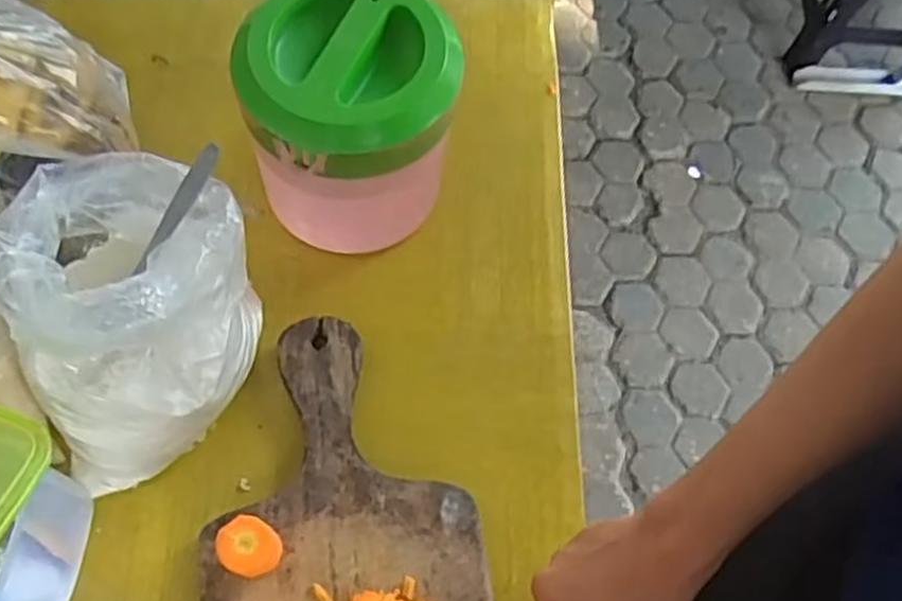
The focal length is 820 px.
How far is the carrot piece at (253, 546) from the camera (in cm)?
46.0
